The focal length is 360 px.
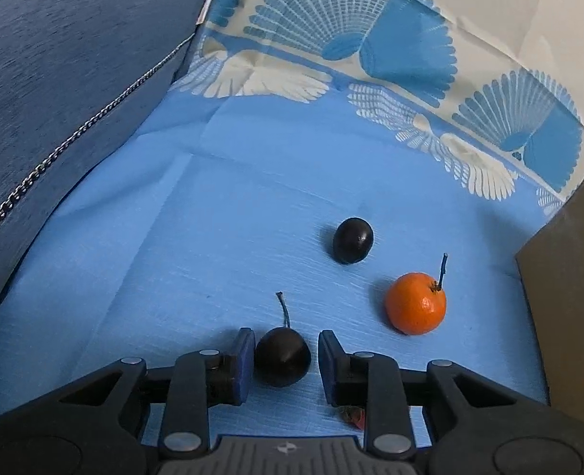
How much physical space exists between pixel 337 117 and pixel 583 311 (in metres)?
0.301

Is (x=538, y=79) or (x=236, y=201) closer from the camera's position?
(x=236, y=201)

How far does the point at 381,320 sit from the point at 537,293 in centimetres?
18.3

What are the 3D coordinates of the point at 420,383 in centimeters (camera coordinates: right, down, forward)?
(3.7, 4.2, 9.2)

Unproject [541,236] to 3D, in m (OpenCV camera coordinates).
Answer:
(0.246, -0.004, 0.291)

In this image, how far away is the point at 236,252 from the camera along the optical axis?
0.206 m

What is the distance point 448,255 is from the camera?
0.279 m

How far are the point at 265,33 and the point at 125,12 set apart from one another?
0.821ft

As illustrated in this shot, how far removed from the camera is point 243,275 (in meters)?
0.197

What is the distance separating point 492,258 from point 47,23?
1.229ft

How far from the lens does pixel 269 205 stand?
9.52 inches

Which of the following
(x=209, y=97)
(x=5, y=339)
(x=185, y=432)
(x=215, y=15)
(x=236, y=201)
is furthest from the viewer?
(x=215, y=15)

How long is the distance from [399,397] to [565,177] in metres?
0.631

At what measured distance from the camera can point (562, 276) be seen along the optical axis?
24.5 cm

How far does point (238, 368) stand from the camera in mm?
104

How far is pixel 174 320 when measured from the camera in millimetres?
164

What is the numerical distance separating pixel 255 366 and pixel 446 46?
1.484ft

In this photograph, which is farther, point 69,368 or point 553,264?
point 553,264

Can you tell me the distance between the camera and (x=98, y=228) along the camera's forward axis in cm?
18.1

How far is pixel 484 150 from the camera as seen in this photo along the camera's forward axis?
462 millimetres

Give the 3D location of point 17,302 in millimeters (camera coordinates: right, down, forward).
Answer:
(-132, 30, 133)

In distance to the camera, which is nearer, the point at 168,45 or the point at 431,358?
the point at 431,358

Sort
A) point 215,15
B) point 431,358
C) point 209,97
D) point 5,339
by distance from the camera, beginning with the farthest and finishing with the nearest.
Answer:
point 215,15 > point 209,97 > point 431,358 > point 5,339
